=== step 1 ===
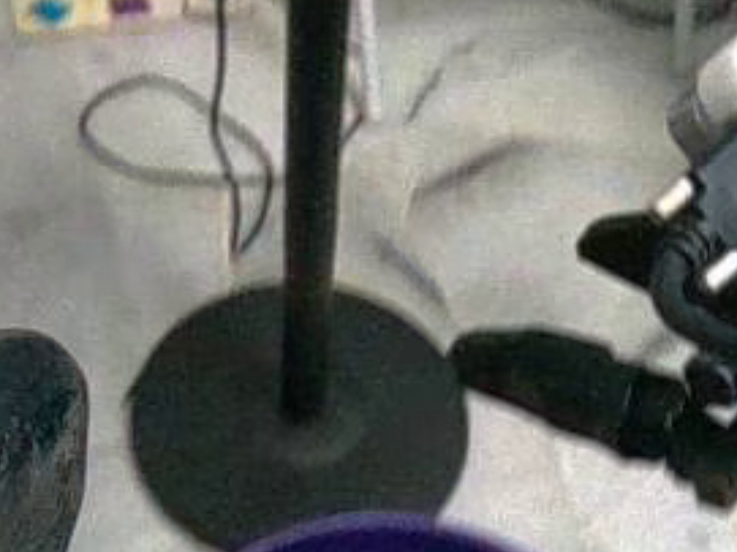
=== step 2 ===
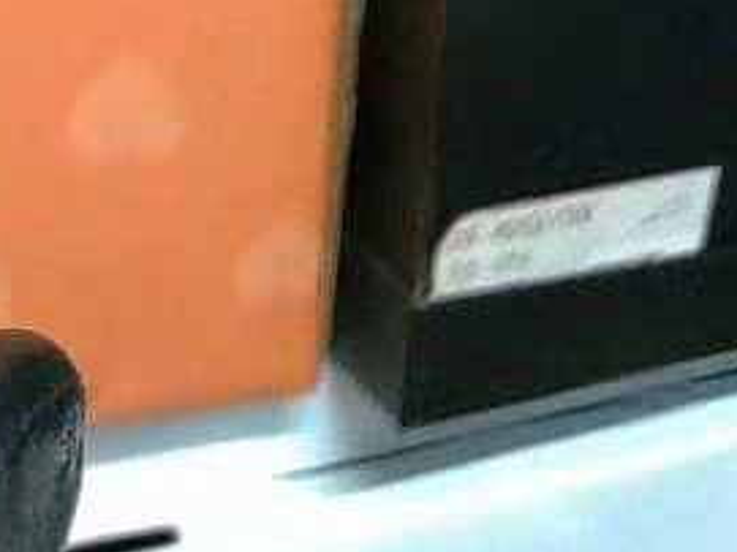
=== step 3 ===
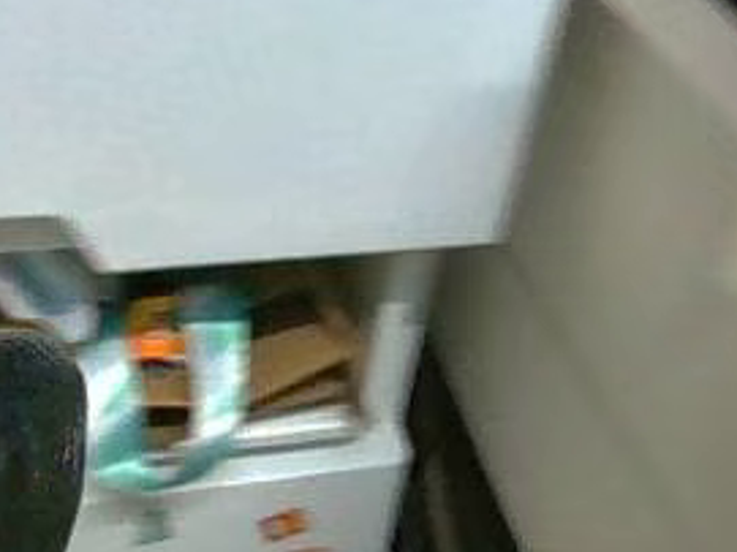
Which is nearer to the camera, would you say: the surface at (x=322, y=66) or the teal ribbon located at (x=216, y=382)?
The surface at (x=322, y=66).

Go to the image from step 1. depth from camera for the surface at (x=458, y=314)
1.006 m.

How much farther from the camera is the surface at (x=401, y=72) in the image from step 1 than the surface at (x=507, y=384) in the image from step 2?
0.964 m.

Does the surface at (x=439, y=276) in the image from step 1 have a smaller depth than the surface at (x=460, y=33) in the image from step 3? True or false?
False.

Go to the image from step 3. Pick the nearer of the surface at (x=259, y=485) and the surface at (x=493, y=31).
The surface at (x=493, y=31).

